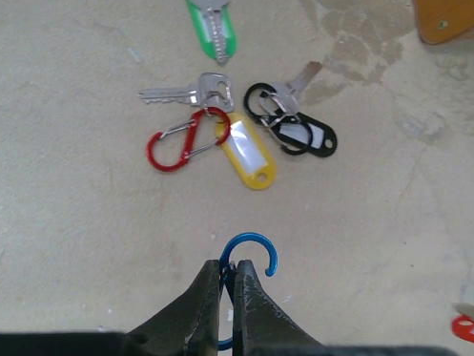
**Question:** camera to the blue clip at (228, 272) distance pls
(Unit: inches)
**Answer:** 5.4 in

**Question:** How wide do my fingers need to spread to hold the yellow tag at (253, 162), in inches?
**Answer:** 0.9 in

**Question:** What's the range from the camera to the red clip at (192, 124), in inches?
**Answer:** 8.1 in

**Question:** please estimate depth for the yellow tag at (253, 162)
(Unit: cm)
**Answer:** 22.1 cm

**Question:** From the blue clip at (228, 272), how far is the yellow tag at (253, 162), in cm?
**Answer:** 9.8 cm

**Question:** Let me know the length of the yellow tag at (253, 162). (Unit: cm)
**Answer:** 4.2 cm

